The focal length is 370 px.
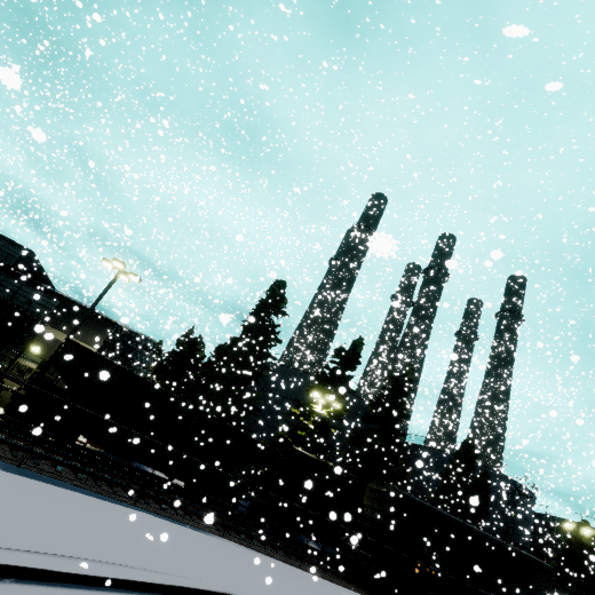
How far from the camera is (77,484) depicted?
1218 centimetres

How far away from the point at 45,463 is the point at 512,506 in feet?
142

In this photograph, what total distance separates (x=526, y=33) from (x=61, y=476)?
15065 millimetres

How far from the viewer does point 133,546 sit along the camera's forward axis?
8140 mm

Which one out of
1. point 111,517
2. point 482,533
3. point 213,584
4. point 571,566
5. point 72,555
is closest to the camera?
point 72,555

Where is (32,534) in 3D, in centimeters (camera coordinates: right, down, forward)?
(-462, 418, 634)

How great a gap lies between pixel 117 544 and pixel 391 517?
15.1 m

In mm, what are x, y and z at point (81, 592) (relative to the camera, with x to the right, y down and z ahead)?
(-3371, 4646, 5601)

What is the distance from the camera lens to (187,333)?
28.8 m

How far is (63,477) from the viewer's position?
12111 mm

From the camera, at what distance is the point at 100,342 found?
25627 millimetres

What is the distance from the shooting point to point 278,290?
35805 mm

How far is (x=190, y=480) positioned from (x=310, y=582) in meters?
8.75

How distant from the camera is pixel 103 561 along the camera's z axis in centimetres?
660

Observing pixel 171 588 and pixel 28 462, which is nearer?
pixel 171 588

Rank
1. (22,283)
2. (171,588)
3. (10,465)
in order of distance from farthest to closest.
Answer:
(22,283) > (10,465) > (171,588)

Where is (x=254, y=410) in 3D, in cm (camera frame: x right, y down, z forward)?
(-387, 1051, 3317)

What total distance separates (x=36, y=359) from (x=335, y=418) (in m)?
21.4

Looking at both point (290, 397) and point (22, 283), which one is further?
point (290, 397)

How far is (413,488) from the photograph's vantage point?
39.9 m

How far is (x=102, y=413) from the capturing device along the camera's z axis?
1733cm

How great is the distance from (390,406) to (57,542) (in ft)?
98.6

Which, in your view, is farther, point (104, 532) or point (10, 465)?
point (10, 465)
